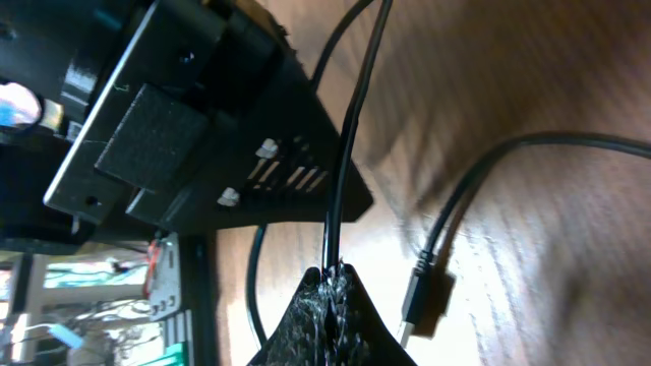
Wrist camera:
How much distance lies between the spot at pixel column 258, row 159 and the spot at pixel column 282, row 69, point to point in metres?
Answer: 0.027m.
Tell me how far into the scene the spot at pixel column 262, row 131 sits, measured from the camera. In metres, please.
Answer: 0.091m.
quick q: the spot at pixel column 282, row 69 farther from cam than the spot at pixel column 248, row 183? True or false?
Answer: False.
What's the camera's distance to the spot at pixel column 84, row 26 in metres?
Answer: 0.078m.
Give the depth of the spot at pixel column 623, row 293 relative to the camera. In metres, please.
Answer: 0.105m.
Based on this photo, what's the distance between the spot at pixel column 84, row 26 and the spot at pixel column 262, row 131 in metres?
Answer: 0.048m.
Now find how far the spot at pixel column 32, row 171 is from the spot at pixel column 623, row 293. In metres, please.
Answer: 0.334m.
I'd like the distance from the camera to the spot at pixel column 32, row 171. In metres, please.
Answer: 0.234m.
